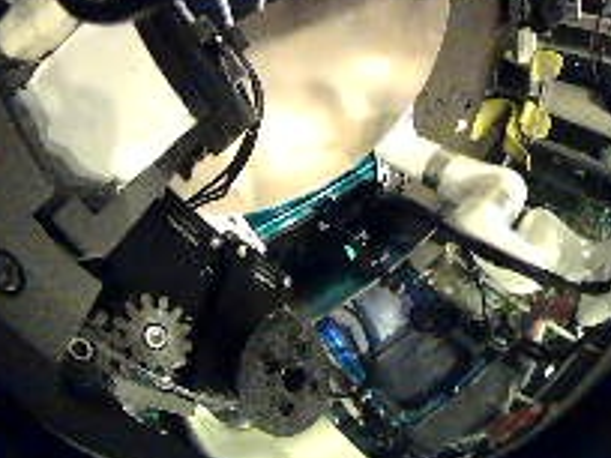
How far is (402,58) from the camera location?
30.5 centimetres

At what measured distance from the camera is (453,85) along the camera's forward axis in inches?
60.34

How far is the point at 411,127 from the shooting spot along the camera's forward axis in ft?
1.616

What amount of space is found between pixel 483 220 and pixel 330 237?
33.3 centimetres

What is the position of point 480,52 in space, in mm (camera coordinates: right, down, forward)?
(1900, -1496, 1471)

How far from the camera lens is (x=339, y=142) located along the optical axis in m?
0.362

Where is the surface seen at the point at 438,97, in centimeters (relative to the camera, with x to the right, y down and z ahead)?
(116.0, -96.0, 152.1)

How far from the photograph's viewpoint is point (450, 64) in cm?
135.6

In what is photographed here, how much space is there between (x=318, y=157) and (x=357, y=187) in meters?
0.227

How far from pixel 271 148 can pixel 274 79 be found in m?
0.100

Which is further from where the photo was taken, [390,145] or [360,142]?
[390,145]

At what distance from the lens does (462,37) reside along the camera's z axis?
1.234 metres

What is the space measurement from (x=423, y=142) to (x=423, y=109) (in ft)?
4.712

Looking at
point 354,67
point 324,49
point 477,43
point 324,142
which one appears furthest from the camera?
point 477,43

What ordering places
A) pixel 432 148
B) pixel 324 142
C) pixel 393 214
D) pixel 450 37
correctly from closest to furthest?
pixel 324 142 → pixel 432 148 → pixel 393 214 → pixel 450 37

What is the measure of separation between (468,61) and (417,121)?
3.032 ft

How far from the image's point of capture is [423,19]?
0.266m

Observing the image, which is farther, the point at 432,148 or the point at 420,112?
the point at 420,112

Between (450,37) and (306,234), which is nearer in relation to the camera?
(306,234)

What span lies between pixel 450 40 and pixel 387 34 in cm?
178.0

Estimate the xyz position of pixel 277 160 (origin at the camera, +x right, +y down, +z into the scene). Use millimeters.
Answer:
(-42, -99, 329)

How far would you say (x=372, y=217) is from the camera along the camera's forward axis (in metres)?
0.586

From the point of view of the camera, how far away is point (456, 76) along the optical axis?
148.3cm
